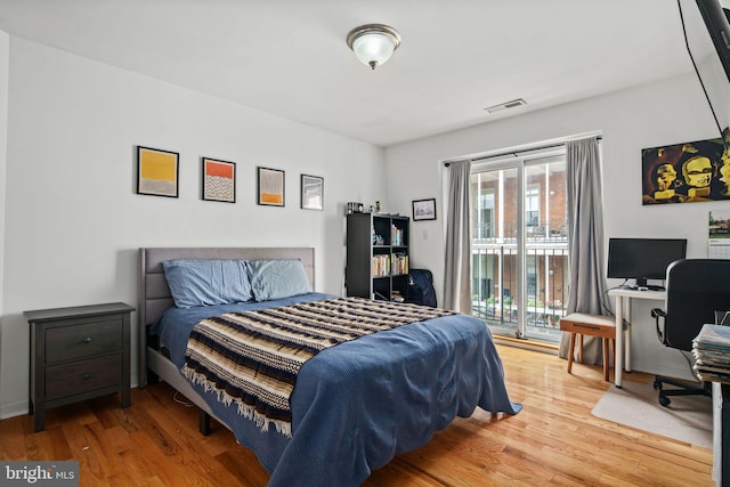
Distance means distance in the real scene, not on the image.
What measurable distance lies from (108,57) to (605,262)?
4.60 m

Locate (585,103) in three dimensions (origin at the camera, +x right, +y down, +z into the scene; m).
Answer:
(2.17, -1.38, 3.58)

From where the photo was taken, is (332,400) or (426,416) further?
(426,416)

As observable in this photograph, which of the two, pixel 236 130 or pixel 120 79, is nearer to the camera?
pixel 120 79

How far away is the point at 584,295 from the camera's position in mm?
3588

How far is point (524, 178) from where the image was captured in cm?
426

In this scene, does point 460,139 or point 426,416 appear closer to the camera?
point 426,416

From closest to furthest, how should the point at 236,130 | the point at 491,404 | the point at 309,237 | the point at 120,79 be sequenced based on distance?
the point at 491,404
the point at 120,79
the point at 236,130
the point at 309,237

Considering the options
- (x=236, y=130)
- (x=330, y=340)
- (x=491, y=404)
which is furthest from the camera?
(x=236, y=130)

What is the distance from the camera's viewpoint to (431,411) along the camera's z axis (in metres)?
1.92

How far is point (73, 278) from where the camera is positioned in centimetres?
267

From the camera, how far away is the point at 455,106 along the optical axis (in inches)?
148

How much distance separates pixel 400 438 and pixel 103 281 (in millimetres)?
2529

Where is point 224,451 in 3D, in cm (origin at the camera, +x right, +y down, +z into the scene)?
(-78, 115, 201)

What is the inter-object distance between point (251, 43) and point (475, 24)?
1535mm

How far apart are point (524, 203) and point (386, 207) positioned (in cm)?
190

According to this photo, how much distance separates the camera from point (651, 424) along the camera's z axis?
7.60ft

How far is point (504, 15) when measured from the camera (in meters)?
2.26

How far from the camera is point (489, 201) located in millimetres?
4570

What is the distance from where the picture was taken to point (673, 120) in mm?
3115

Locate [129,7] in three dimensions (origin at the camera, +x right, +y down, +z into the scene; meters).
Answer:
(-1.41, -1.42, 2.18)

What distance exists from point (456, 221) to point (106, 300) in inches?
146

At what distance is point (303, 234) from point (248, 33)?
2219 millimetres
